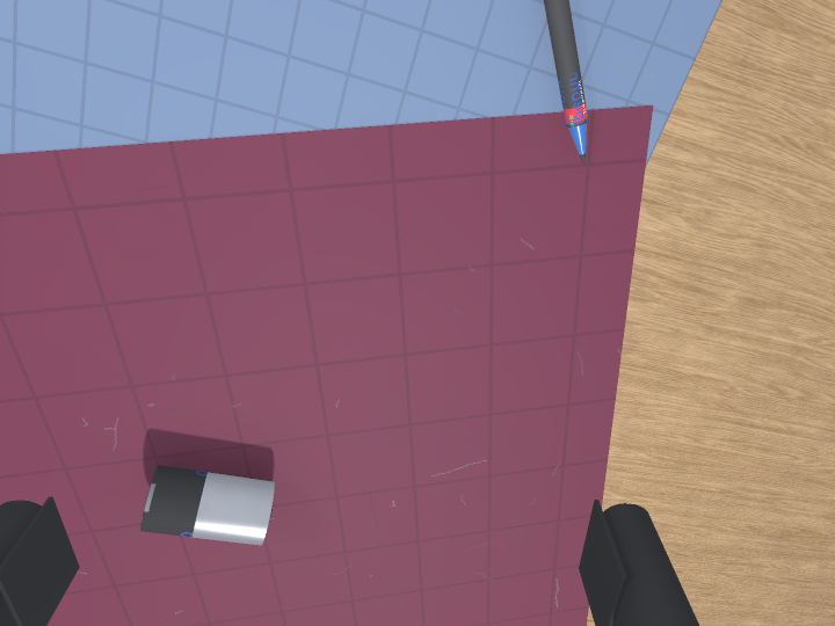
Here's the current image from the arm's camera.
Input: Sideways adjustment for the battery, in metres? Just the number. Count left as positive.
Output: +0.086
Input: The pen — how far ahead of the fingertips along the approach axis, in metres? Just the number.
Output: 0.181
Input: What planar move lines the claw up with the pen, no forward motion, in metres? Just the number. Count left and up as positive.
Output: [-0.083, +0.064]
